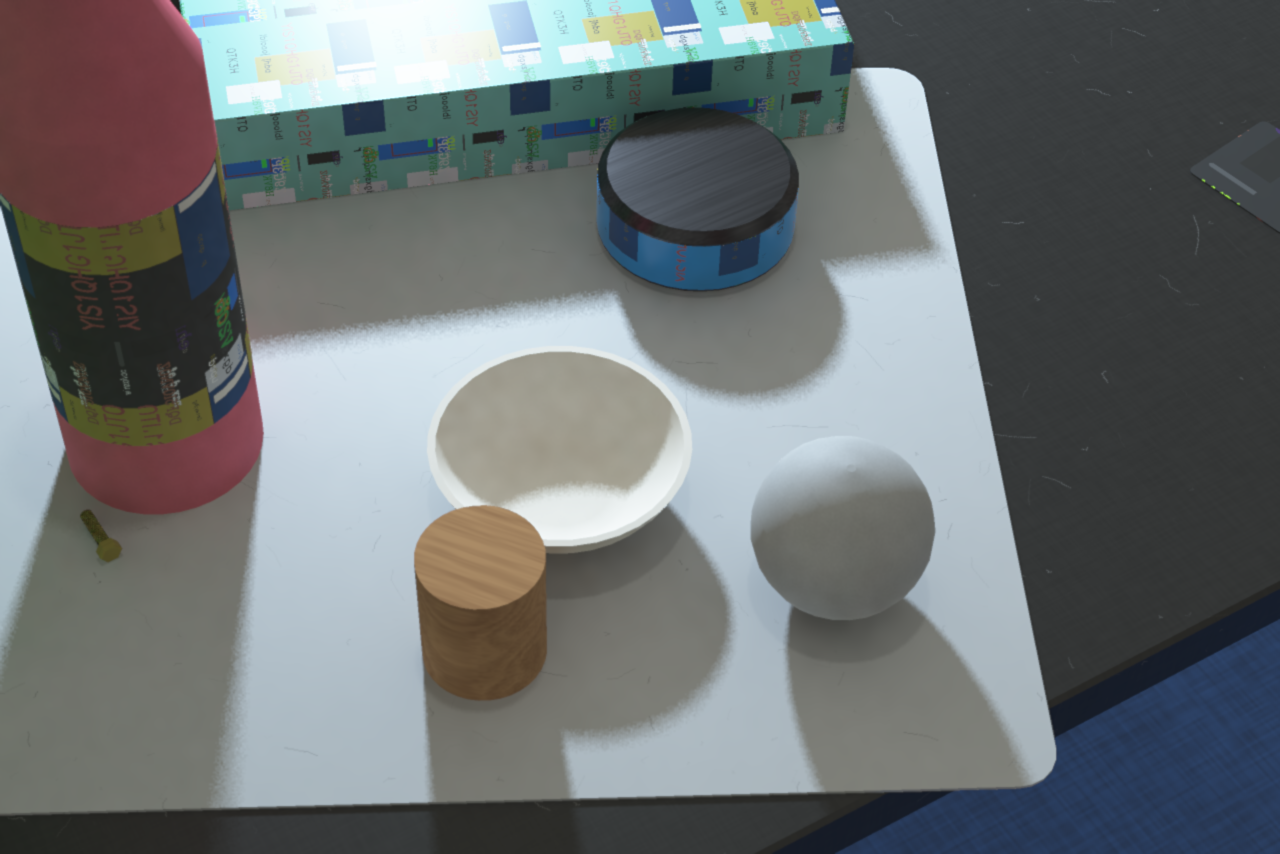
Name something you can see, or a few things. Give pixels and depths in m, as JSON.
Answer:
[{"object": "can", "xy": [696, 199], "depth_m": 0.903}, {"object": "ball", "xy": [842, 527], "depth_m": 0.759}]

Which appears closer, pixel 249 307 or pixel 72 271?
pixel 72 271

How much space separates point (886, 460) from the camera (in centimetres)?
77.5

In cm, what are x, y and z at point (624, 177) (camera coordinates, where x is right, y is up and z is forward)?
(-0.6, 10.4, 91.1)

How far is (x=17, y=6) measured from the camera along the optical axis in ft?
2.218

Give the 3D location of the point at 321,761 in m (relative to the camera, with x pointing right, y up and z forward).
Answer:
(-0.111, -0.116, 0.761)

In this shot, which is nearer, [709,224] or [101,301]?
[101,301]

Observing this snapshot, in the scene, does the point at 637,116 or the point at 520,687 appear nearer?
the point at 520,687

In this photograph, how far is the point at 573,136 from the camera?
0.953m

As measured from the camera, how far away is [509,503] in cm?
83.4

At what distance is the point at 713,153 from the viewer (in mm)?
922

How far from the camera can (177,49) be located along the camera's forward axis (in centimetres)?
70.4

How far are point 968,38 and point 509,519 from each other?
40.0cm

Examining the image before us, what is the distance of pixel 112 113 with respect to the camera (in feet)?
2.266

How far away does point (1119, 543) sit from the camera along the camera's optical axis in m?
0.835

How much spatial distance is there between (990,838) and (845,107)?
3.216ft

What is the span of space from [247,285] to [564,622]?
0.719 ft

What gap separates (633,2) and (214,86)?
0.187 m
